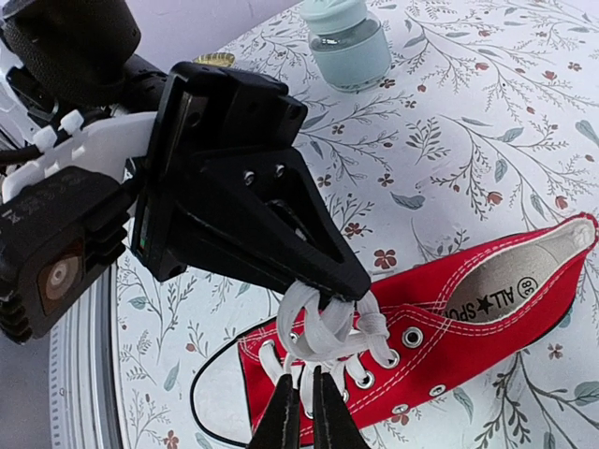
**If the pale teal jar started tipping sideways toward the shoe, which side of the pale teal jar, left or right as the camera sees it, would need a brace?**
Right.

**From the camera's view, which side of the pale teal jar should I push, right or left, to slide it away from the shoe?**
Right.

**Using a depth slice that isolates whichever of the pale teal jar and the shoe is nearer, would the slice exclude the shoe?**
No.

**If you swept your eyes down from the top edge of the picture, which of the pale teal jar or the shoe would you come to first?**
The pale teal jar.

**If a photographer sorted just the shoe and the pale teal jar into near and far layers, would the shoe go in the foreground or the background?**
The foreground.

